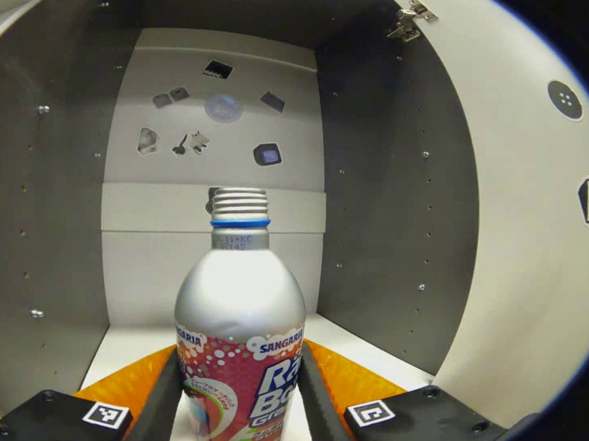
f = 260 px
**Tell me whether the white shelf seen at (127, 348) is closer to the camera than the spot at (317, 213).**
yes

**Estimate the depth separation of the spot at (69, 314) relative to the silver bottle seen at (240, 299).**
approximately 5.7 cm

**What's the camera depth reading for the spot at (421, 377)?**
approximately 19.7 cm

